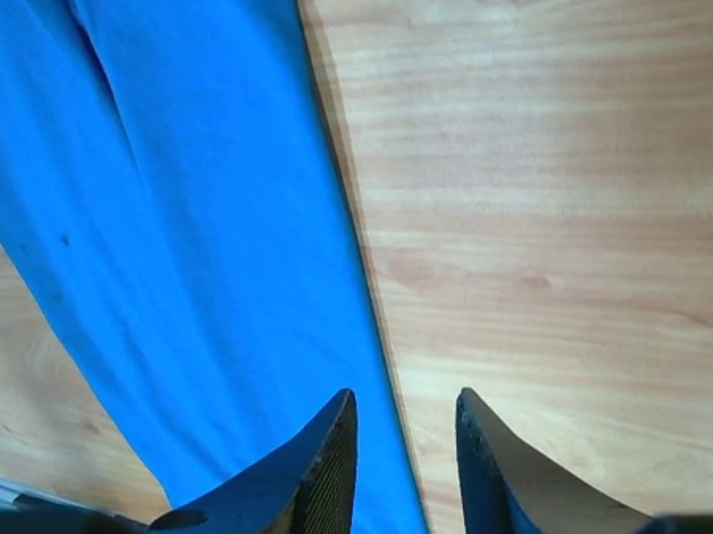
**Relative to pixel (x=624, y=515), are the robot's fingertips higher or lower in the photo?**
Higher.

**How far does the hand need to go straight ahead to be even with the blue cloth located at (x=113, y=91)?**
13.6 cm.

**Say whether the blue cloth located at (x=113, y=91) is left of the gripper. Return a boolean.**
True

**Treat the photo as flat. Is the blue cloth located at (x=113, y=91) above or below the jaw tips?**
Above.

